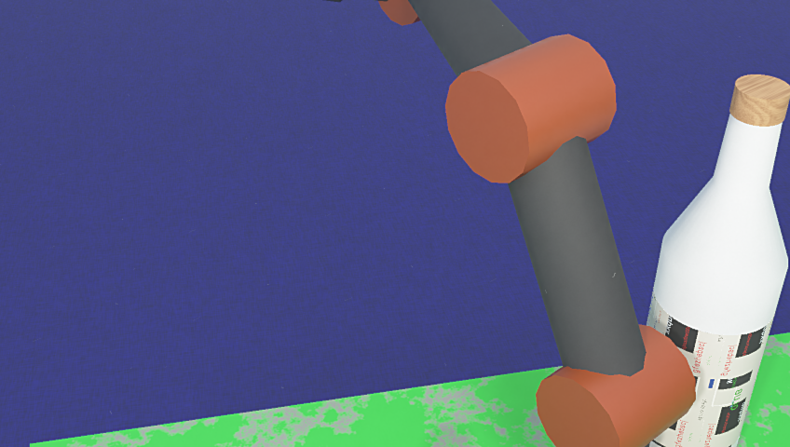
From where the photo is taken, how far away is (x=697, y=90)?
2.640m

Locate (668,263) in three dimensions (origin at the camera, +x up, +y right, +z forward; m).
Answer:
(-0.025, 0.169, 0.604)

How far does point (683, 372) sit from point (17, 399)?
143.0 centimetres

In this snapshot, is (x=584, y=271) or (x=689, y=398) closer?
(x=584, y=271)

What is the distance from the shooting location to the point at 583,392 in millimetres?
555

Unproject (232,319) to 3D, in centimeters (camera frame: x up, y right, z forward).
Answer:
(-18.6, -31.4, 188.7)

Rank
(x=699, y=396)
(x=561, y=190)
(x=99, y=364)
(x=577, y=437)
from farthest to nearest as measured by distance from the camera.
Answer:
(x=99, y=364)
(x=699, y=396)
(x=577, y=437)
(x=561, y=190)

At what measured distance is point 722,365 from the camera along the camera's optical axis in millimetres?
615

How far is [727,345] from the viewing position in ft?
1.985

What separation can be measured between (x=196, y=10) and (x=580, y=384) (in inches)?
108.84

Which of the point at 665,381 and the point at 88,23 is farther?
the point at 88,23

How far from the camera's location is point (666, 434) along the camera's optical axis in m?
0.662

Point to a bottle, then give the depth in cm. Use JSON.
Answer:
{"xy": [726, 271], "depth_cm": 57.9}

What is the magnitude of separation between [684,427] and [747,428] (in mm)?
114

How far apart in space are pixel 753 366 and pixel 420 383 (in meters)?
1.148

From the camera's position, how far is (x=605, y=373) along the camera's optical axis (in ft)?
1.842

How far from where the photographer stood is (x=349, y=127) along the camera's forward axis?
2493mm

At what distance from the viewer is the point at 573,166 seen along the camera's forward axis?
0.536 meters
